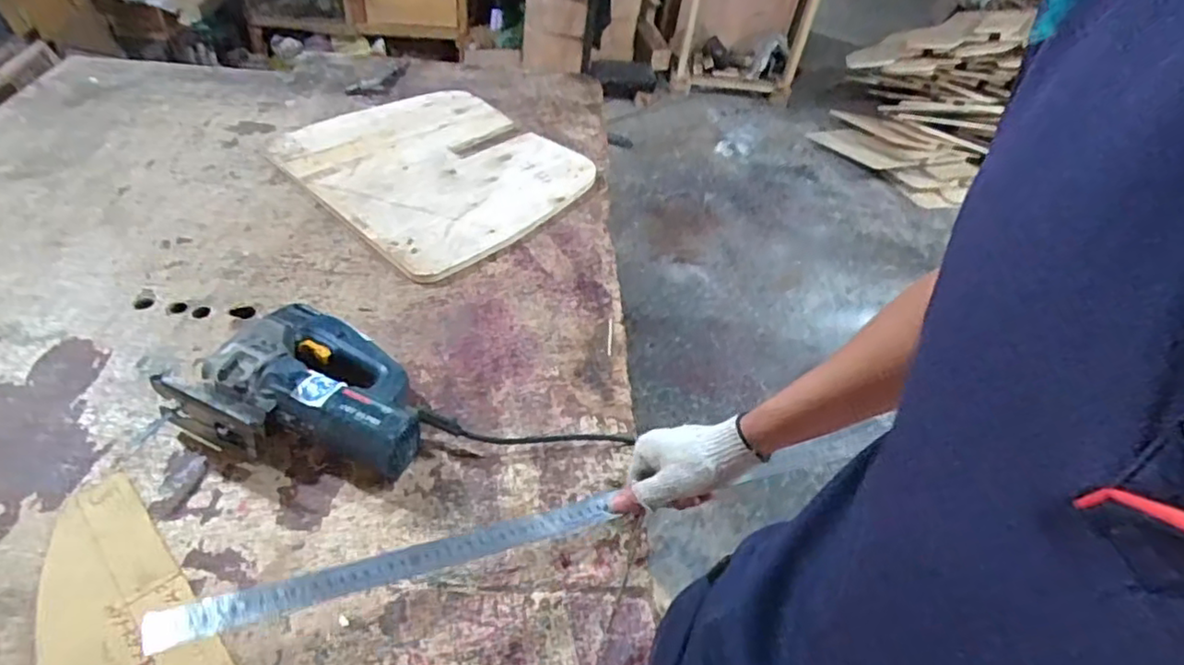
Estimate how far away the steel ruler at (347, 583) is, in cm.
52.8
